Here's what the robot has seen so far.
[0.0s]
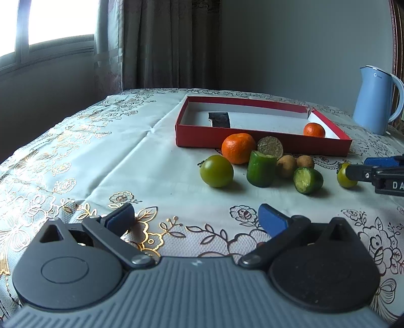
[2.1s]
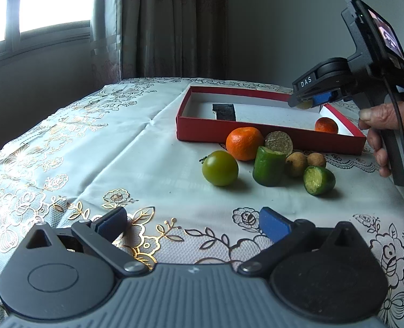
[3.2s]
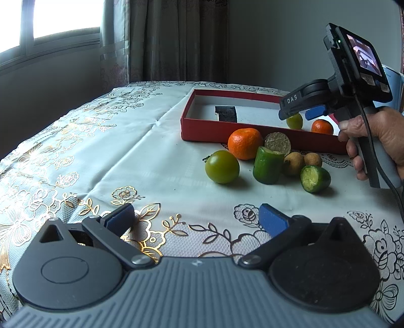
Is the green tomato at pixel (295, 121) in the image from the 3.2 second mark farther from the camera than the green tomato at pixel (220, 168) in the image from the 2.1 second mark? Yep.
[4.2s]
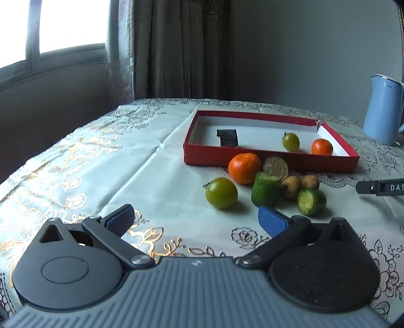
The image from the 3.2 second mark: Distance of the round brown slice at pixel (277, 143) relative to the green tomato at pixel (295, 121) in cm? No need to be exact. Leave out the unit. 13
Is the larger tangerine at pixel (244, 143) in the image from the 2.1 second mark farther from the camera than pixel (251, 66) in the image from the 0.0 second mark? Nope.
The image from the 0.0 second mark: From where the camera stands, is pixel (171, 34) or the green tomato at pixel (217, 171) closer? green tomato at pixel (217, 171)
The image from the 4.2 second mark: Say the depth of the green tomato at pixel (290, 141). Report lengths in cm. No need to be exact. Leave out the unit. 32
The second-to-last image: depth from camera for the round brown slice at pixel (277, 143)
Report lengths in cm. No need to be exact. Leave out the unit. 21
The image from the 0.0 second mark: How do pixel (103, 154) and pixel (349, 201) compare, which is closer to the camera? pixel (349, 201)
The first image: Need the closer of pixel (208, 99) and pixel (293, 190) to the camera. pixel (293, 190)
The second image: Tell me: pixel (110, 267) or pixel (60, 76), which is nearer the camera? pixel (110, 267)
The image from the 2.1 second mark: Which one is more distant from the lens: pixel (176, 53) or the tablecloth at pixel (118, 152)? pixel (176, 53)
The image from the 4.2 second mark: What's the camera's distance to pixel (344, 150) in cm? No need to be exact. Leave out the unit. 29
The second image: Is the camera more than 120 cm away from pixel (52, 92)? Nope.
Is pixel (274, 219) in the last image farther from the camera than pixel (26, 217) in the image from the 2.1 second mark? Nope.
